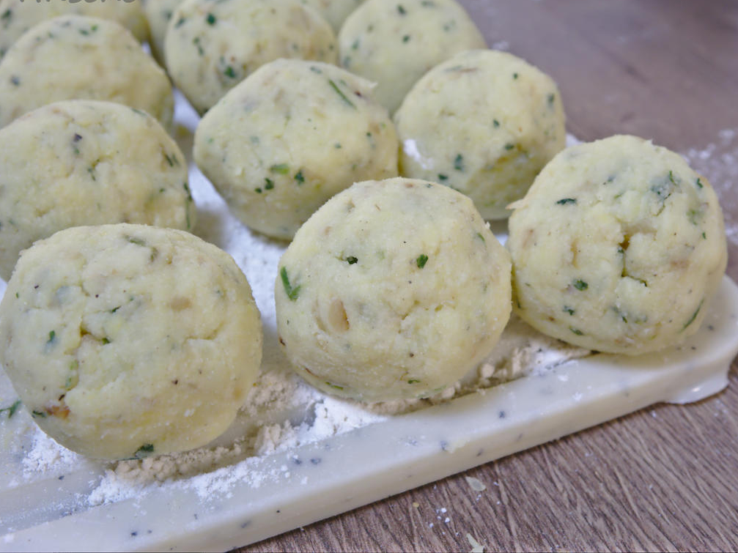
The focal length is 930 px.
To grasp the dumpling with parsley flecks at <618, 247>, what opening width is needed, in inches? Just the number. 2.2
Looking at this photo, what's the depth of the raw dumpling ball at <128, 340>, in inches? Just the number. 8.0
